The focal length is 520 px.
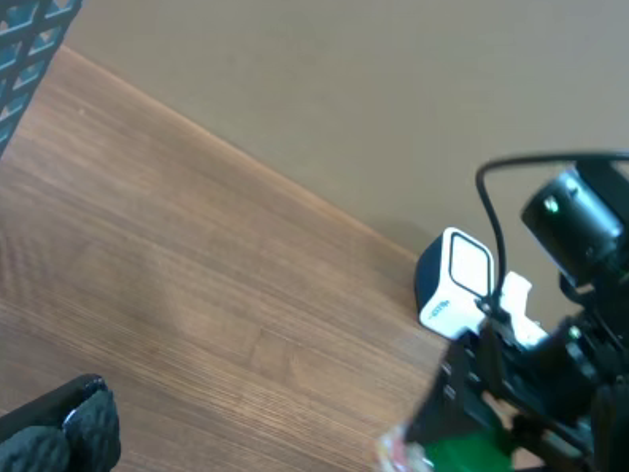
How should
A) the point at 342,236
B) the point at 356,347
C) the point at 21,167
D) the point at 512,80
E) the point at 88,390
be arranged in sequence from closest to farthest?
the point at 88,390 < the point at 21,167 < the point at 356,347 < the point at 512,80 < the point at 342,236

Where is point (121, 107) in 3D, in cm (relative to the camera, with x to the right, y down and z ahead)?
(-21.9, -14.8, 60.8)

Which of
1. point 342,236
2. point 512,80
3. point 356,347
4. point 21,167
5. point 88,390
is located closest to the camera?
point 88,390

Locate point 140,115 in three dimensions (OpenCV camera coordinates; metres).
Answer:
(-0.200, -0.141, 0.615)

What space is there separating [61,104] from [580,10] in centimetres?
57.0

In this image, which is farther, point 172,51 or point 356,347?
point 172,51

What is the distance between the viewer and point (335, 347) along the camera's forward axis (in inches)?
20.31

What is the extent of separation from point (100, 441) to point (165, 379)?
312mm

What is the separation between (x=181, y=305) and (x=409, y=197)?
1.204ft

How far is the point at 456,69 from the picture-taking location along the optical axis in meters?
0.596

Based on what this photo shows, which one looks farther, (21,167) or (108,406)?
(21,167)

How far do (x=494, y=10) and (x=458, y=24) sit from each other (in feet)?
0.140

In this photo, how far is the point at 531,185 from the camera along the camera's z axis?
67.2 centimetres

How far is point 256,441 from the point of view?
0.396 meters

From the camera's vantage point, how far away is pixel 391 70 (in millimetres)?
607

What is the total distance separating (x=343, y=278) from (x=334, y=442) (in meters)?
0.212

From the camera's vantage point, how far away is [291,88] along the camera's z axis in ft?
2.078

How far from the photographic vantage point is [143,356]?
397 mm

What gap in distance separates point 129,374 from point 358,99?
1.344 feet

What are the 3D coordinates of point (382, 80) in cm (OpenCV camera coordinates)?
(8.3, -18.9, 61.5)

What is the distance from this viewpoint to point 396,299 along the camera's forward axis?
636 mm

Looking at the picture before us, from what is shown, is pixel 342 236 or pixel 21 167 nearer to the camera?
pixel 21 167

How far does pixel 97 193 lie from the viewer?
49.1 cm
